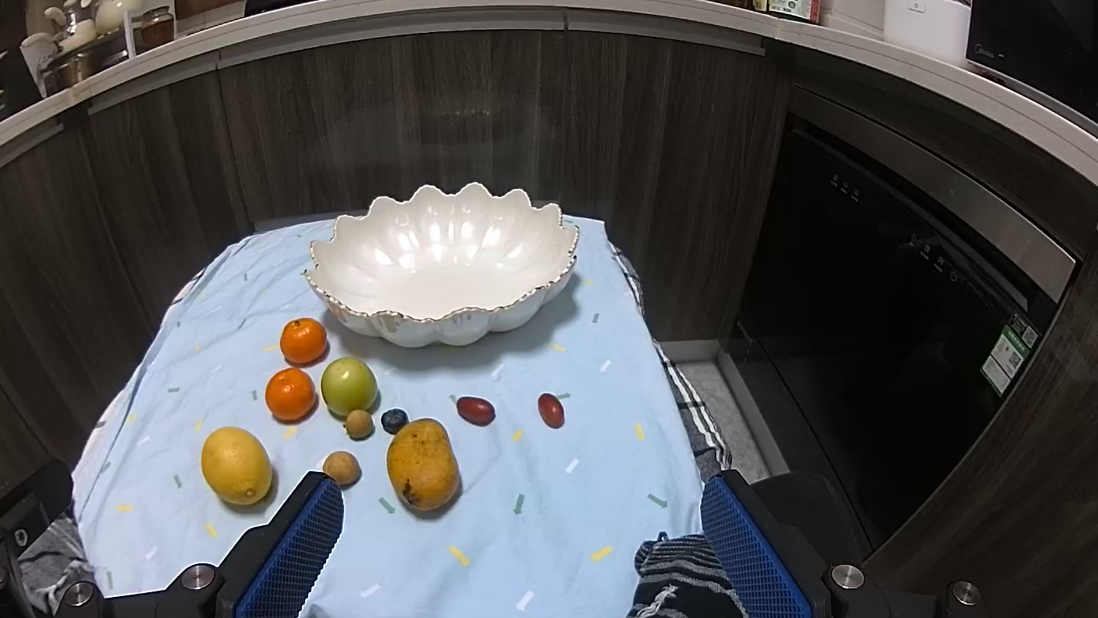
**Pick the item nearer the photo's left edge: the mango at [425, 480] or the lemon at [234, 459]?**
The lemon

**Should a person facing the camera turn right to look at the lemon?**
Yes

